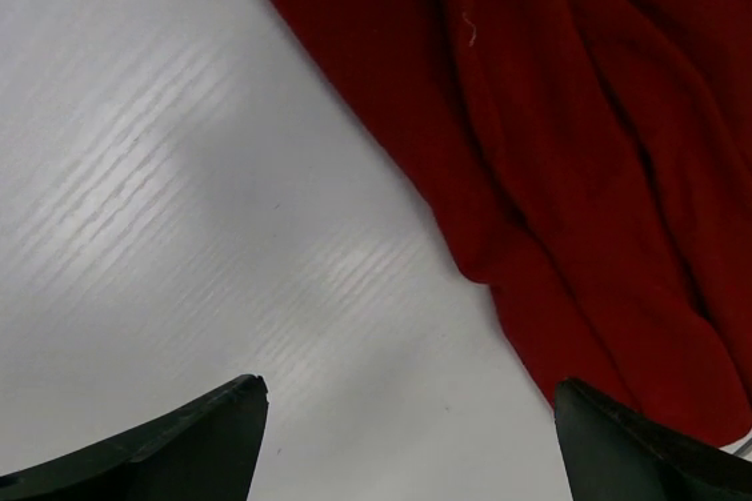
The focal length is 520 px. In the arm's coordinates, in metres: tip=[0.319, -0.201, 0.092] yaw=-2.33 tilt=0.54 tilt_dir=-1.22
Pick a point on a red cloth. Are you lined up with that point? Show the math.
Red cloth: pixel (632, 164)
Spot straight below the gripper: (367, 293)
Offset right in the image ≈ 0.112 m
Offset up in the image ≈ 0.049 m
Image right, in the arm's axes = (cos(yaw), sin(yaw)) = (cos(-2.33), sin(-2.33)) = (-0.688, -0.725)
Image up, in the arm's axes = (-sin(yaw), cos(yaw)) = (0.725, -0.688)
Move = offset right × image right + offset up × image up = 0.112 × (-0.688, -0.725) + 0.049 × (0.725, -0.688) = (-0.042, -0.115) m
Goal = tip + move = (0.319, -0.201) + (-0.042, -0.115) = (0.277, -0.316) m
Length of the move = √((-0.042)² + (-0.115)²) = 0.122 m
Lined up (within 0.02 m)? 0.122 ≥ 0.02, so no
